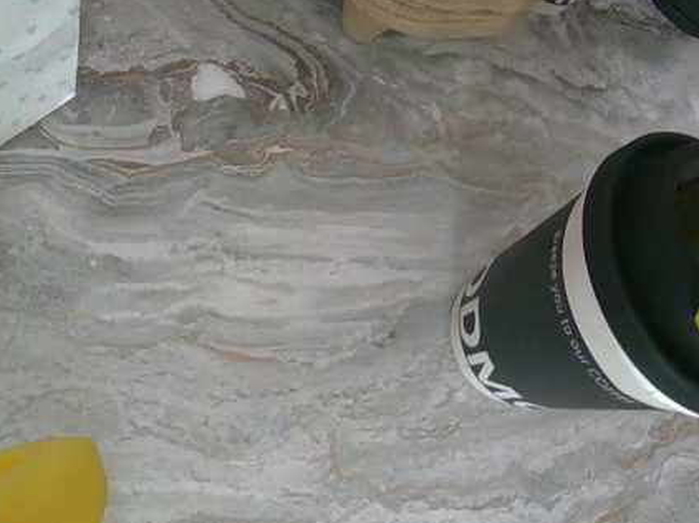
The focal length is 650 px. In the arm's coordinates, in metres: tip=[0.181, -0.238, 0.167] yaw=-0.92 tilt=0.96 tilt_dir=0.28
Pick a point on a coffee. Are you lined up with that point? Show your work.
Coffee: pixel (608, 288)
Where the gripper would land if lowered straight down: (216, 502)
Gap right in the image: about 0.074 m
Gap up in the image: about 0.052 m
Image right, in the arm's axes = (cos(yaw), sin(yaw)) = (cos(-0.92), sin(-0.92)) = (0.606, -0.796)
Image up, in the arm's axes = (-sin(yaw), cos(yaw)) = (0.796, 0.606)
Move = gap right * image right + gap up * image up = 0.074 * (0.606, -0.796) + 0.052 * (0.796, 0.606) = (0.086, -0.027) m
Goal = tip + move = (0.181, -0.238) + (0.086, -0.027) = (0.267, -0.265) m
Distance to move = sqrt(0.086^2 + (-0.027)^2) = 0.090 m
Lined up (within 0.02 m)? 0.090 >= 0.02, so no
